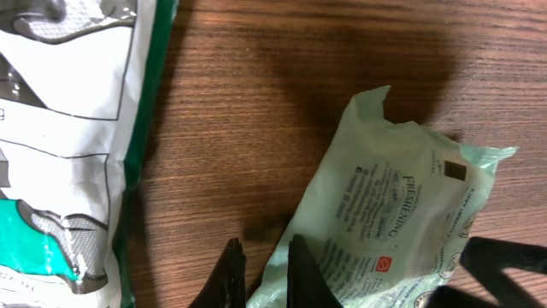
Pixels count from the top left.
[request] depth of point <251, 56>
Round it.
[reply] That's 8 centimetres.
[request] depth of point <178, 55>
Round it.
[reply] That's 8 centimetres.
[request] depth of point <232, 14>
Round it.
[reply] That's 8 centimetres.
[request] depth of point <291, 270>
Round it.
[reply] That's 7 centimetres.
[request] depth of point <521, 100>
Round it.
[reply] That's 12 centimetres.
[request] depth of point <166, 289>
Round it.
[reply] That's 11 centimetres.
